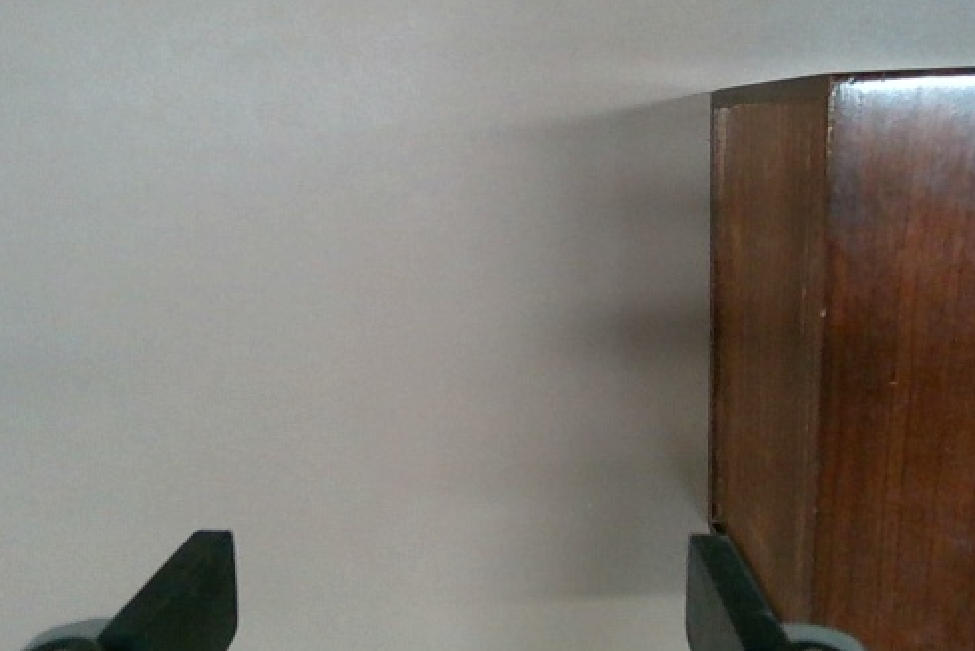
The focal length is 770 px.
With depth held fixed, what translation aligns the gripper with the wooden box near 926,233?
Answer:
Correction is 211 mm right and 68 mm up.
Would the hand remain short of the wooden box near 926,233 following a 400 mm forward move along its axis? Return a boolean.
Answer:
False
